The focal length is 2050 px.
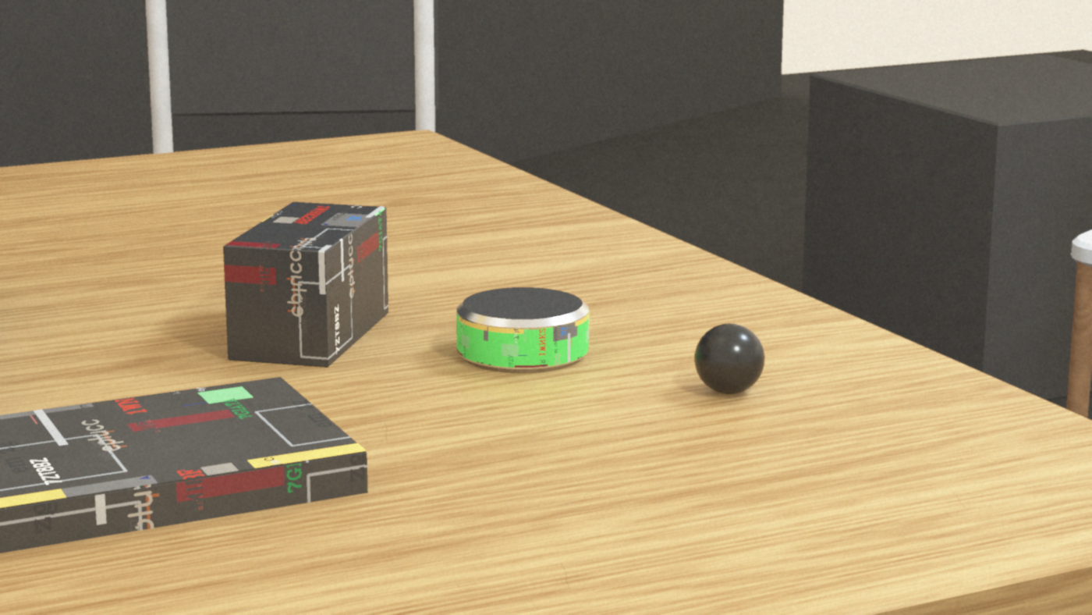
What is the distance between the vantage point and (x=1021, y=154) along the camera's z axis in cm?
328.7

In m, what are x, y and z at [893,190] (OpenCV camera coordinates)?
(0.598, -0.201, 3.529)

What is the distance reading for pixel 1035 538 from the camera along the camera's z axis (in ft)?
3.362

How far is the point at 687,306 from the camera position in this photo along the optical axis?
4.705 feet

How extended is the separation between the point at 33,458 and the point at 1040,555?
1.688 feet

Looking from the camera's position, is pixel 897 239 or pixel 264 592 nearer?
pixel 264 592

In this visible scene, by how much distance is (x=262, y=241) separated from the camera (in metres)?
1.299

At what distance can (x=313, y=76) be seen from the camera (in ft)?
9.715

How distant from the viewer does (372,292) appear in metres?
1.375

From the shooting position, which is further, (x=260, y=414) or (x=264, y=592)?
(x=260, y=414)

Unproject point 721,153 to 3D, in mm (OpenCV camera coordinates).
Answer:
(467, -409, 5437)

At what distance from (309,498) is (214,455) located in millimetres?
55

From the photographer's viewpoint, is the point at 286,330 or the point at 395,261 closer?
the point at 286,330

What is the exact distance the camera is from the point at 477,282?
1496 millimetres

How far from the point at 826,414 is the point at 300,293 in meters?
0.336

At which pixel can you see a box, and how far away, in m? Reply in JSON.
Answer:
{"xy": [306, 283], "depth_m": 1.283}

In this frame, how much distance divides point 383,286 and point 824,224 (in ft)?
7.950

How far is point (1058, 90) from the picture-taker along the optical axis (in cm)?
355.3
